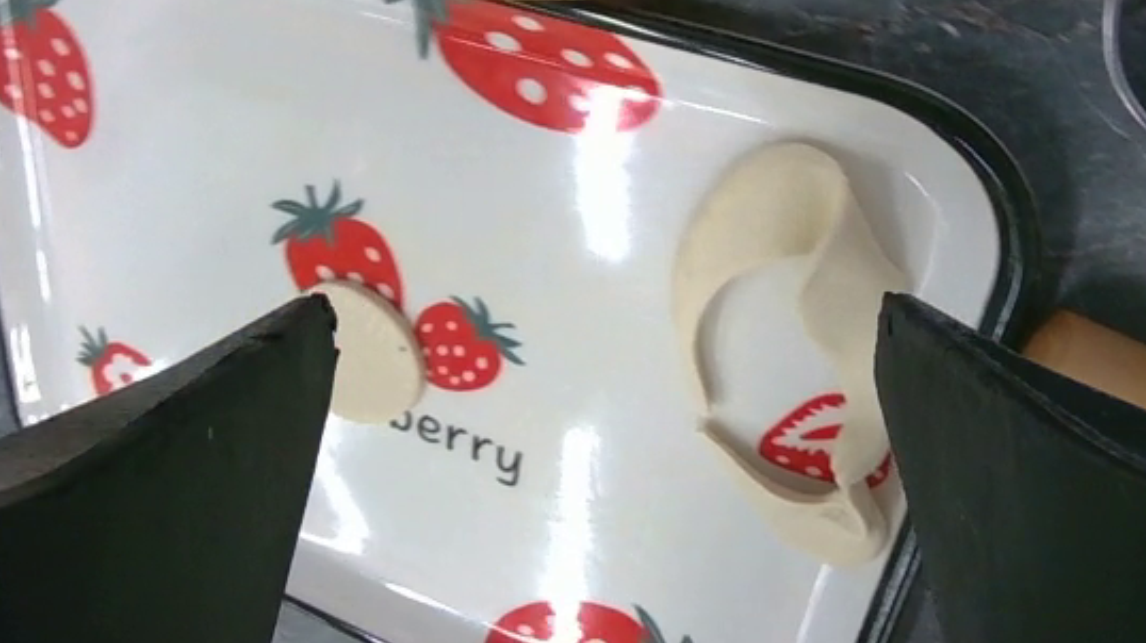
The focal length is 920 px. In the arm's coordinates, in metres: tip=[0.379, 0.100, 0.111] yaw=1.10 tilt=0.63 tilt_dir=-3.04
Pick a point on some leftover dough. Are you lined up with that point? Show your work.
Leftover dough: at (772, 194)
Spot straight below the gripper: (748, 150)
Gap right in the picture ≈ 0.007 m
Gap up in the picture ≈ -0.010 m
Picture right, in the arm's axes = (cos(yaw), sin(yaw)) = (cos(1.10), sin(1.10)) = (0.454, 0.891)
Picture up, in the arm's axes = (-sin(yaw), cos(yaw)) = (-0.891, 0.454)
Move = gap right × picture right + gap up × picture up = 0.007 × (0.454, 0.891) + (-0.010) × (-0.891, 0.454) = (0.012, 0.002) m
New position = tip + move = (0.379, 0.100) + (0.012, 0.002) = (0.391, 0.102) m
Length of the move = √(0.012² + 0.002²) = 0.012 m
Lined up (within 0.02 m)? 0.012 < 0.02, so yes
